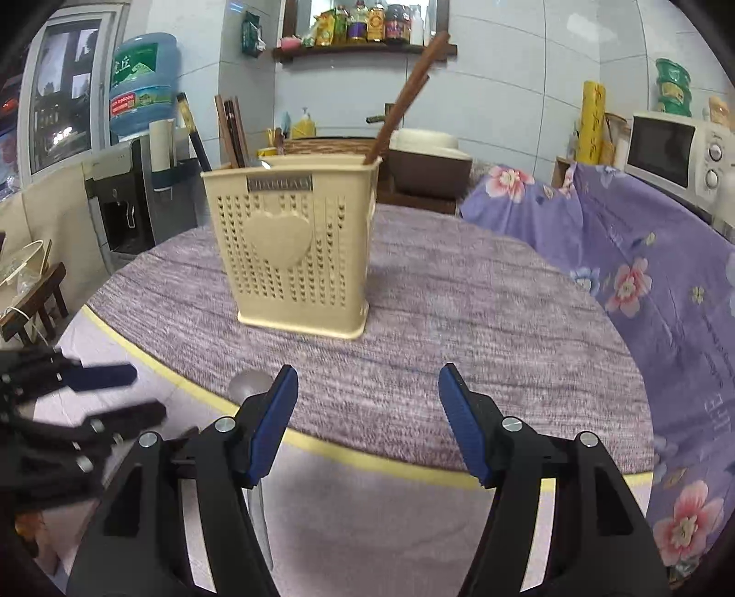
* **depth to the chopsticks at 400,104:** 15.4 centimeters
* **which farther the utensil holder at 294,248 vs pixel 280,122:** pixel 280,122
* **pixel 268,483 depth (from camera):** 14.4 centimeters
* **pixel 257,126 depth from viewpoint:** 97.0 centimeters
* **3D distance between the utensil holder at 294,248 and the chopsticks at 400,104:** 13.3 centimeters
